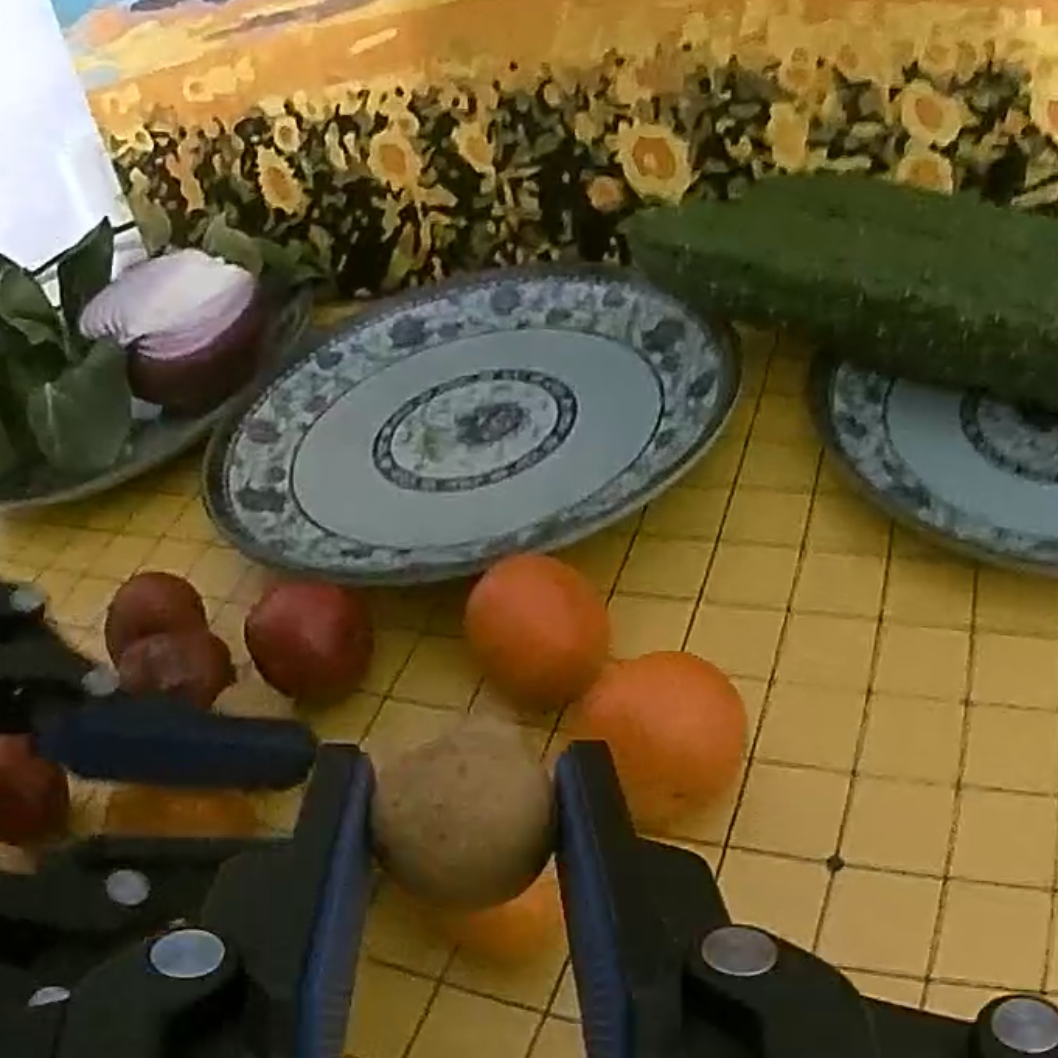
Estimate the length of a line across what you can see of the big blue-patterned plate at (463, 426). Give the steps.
True span ≈ 17.0 cm
Opposite edges: (207, 504), (734, 343)
Span in the image = √((734 - 207)² + (504 - 343)²) = 551 px
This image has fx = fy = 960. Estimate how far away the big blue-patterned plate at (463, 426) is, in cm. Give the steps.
Distance = focal length · true span / span in the image = 960 · 17.0 / 551 = 29.6 cm
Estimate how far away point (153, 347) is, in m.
0.34
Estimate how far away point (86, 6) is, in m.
0.38
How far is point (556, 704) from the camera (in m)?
0.22
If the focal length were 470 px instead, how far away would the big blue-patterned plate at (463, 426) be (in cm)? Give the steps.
Distance = focal length · true span / span in the image = 470 · 17.0 / 551 = 14.5 cm
